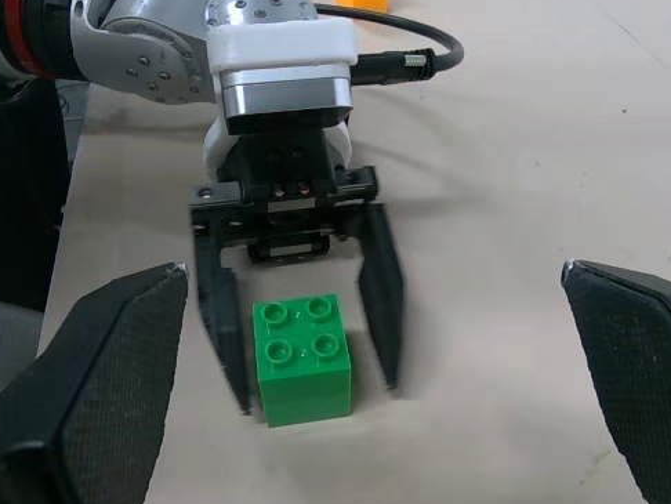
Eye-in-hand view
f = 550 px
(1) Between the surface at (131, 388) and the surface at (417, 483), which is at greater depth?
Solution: The more distant is the surface at (417, 483).
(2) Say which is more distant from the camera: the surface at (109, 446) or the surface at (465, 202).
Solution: The surface at (465, 202) is further away.
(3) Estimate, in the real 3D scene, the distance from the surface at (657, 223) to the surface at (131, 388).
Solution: approx 26.5 centimetres
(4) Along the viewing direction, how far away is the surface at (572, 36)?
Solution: That's 38.0 centimetres.
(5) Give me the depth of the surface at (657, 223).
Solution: The depth is 26.4 centimetres.
